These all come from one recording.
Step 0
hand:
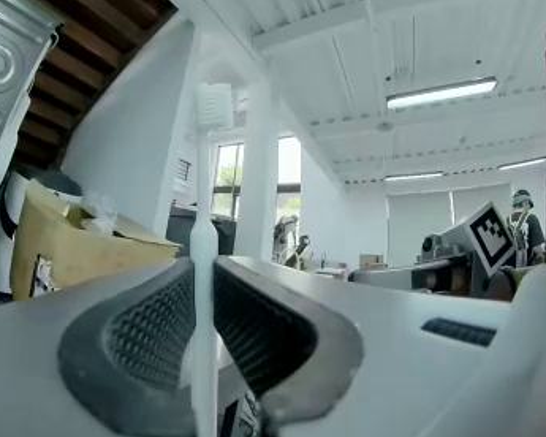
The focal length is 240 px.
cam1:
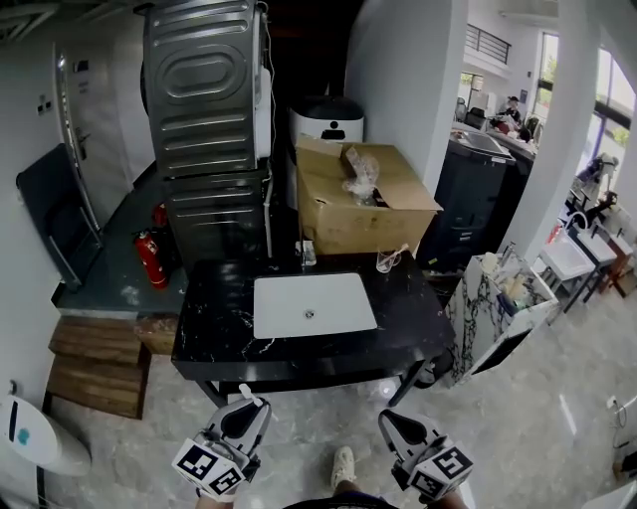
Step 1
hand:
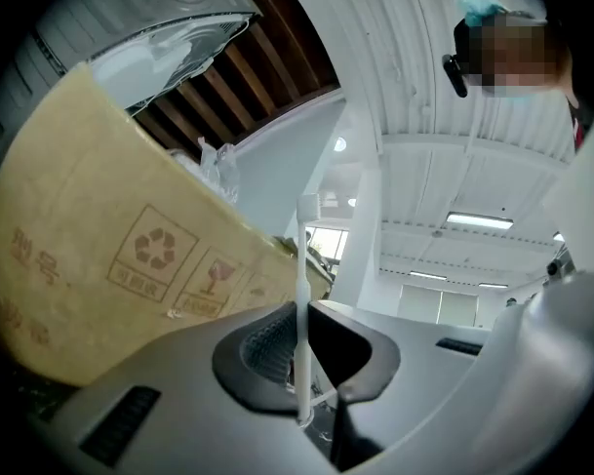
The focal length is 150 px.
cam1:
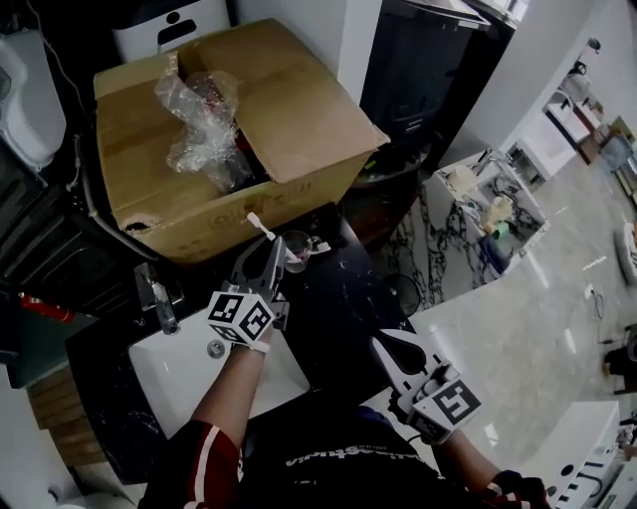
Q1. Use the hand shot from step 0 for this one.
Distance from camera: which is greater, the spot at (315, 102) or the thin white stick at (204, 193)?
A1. spot at (315, 102)

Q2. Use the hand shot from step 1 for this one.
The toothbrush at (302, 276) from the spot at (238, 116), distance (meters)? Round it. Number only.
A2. 1.7

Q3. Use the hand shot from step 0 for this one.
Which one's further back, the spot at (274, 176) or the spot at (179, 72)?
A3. spot at (274, 176)

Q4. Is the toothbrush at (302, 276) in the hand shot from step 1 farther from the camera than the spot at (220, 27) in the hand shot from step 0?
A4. No

